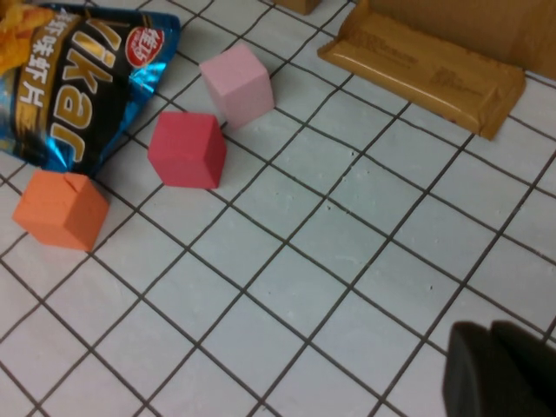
### Looking from the camera, how much further away is the point at x=416, y=104 than the point at x=469, y=234 (m)?
0.049 meters

### Depth of the point at x=230, y=271 from the viewer (m)?
0.315 meters

### I'd like the distance from the camera to the point at x=389, y=285. Give it in m.
0.302 meters

### What is the distance between the camera and the point at x=394, y=61 (m)?
0.365 meters

### The point at x=367, y=27 closer than 0.2 meters to the lens?
no

### If I'm looking through this camera, how far away is the point at x=467, y=347 (m)?
0.103 meters

